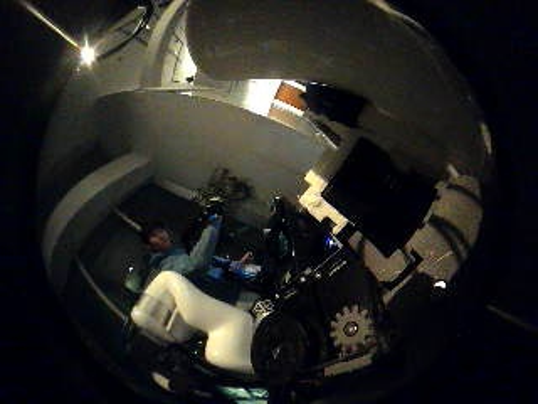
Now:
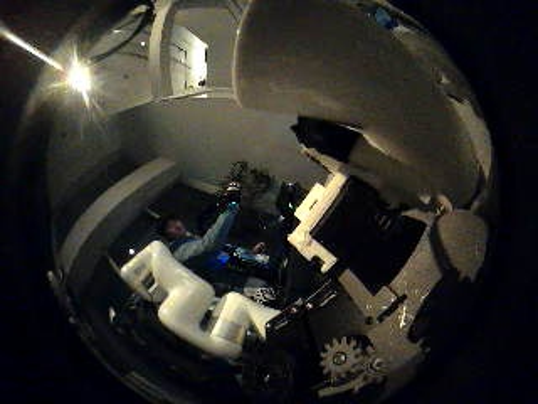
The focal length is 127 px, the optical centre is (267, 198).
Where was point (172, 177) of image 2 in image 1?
[144, 176]
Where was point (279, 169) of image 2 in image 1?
[259, 179]
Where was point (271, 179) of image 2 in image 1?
[250, 189]
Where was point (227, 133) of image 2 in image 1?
[211, 137]
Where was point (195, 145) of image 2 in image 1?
[174, 144]
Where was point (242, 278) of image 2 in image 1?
[234, 293]
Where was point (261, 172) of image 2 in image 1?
[241, 181]
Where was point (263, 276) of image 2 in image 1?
[256, 289]
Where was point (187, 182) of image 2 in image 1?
[160, 183]
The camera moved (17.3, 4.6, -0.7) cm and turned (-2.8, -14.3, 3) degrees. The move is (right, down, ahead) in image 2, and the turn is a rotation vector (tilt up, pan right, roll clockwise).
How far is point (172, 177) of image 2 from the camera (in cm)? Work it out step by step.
In image 1: (144, 176)
Lens distortion: too large to triangulate
Depth ≈ 274.1 cm
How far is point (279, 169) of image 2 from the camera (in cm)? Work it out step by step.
In image 1: (259, 179)
Lens distortion: small
Without the rotation = (259, 179) rotated by (2.8, 14.3, -3) degrees = (290, 172)
Disparity in x = 290 − 279 = 11 px
Pixels from centre = 290 − 267 = 23 px
Depth = (focal length × move right − pixels from centre × move ahead) / disparity = (127 × 17.3 − 23 × (-0.7)) / 11 = (2197.1 − (-16.1)) / 11 = 2213.2 / 11 = 201.2 cm
